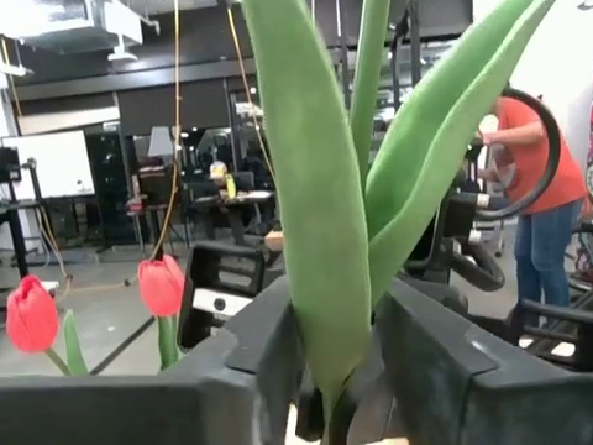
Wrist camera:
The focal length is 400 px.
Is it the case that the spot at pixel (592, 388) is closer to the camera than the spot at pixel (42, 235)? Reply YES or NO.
YES.
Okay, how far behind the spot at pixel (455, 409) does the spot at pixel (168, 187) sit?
4.35 metres.
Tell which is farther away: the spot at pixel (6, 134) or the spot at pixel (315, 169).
The spot at pixel (6, 134).
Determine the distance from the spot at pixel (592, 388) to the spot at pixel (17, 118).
6.30 metres.
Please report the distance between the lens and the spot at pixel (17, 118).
5.06 metres.
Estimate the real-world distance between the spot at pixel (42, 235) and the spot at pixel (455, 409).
5.58 metres.
